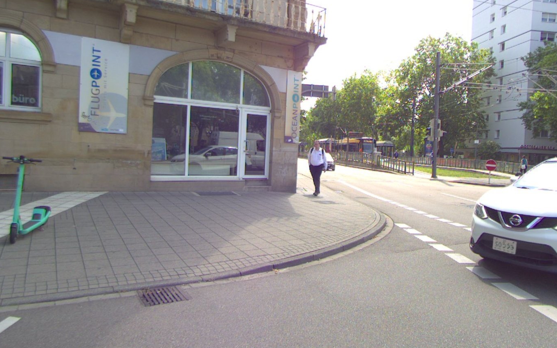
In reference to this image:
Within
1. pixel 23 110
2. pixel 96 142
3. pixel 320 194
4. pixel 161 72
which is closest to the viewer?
pixel 23 110

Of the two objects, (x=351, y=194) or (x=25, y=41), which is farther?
(x=351, y=194)

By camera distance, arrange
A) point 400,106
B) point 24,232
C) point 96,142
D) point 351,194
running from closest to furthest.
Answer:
point 24,232
point 96,142
point 351,194
point 400,106

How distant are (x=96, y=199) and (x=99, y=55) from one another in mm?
3572

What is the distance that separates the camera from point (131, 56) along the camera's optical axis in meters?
10.4

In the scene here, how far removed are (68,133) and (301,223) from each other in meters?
6.21

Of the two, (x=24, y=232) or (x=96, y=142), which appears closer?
(x=24, y=232)

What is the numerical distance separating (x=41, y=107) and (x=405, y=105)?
68860 millimetres

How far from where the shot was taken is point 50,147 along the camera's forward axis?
9.70 m

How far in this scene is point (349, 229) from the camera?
24.5 feet

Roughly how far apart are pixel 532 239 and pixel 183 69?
9.30 meters

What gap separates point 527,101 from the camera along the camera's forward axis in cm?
5513

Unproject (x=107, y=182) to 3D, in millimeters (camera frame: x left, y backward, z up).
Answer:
(4342, -10372, -203)

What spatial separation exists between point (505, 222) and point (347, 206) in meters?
5.07

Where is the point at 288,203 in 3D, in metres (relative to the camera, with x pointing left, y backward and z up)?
(-0.26, -9.97, -0.71)

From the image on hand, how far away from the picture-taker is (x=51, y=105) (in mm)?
9624

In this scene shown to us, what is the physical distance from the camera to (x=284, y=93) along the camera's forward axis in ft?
41.4

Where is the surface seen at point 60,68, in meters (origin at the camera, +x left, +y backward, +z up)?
(5.18, -9.63, 2.41)

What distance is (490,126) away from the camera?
6645cm

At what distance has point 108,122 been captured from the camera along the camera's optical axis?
404 inches

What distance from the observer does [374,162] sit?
3626 cm

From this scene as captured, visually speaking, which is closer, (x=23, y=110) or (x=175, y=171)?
(x=23, y=110)

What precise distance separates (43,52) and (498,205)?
32.4 feet
